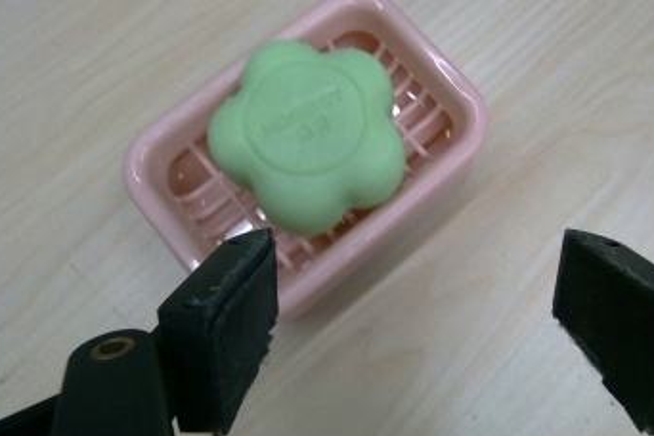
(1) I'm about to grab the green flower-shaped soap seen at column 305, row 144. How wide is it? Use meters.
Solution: about 0.062 meters
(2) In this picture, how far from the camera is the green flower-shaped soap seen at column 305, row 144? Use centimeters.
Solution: about 12.8 centimeters
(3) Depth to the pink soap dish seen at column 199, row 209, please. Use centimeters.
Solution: about 15.8 centimeters
